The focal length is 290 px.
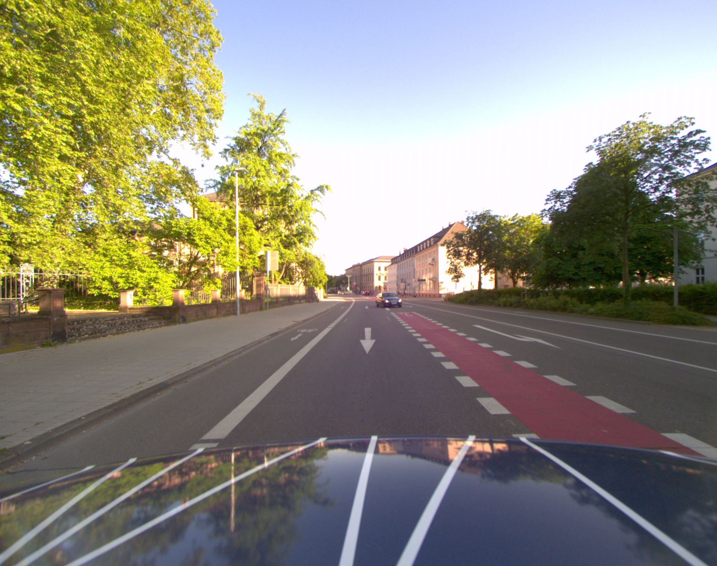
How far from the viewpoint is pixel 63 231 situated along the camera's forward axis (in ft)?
82.0

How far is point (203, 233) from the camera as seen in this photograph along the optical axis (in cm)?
1623

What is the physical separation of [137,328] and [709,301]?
27.2m

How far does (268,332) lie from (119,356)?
480 cm

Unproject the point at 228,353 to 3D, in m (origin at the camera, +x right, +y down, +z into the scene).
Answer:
(-3.37, 1.85, 7.71)

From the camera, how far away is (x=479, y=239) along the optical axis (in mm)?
30724

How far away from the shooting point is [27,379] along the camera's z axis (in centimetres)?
556

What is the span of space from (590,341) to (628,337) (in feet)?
6.15

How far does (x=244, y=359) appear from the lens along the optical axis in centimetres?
733

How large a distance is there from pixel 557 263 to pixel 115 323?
31816 mm

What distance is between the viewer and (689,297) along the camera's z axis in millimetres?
15190

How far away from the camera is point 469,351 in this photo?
7.32 meters

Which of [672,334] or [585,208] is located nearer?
[672,334]

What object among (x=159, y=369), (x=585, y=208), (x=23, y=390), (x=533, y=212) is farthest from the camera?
(x=533, y=212)

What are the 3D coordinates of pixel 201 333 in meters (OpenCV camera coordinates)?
(-5.74, 1.88, 10.96)

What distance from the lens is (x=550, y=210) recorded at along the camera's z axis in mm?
17016

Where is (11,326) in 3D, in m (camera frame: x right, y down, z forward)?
(-7.89, 1.00, 7.07)

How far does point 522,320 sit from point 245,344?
12.9m

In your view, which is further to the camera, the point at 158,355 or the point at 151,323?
the point at 151,323

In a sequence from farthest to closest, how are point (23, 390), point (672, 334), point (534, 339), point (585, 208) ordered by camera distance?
1. point (585, 208)
2. point (672, 334)
3. point (534, 339)
4. point (23, 390)

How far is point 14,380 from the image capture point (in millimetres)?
5525

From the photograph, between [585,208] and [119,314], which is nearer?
[119,314]

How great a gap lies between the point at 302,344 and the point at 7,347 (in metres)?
6.57
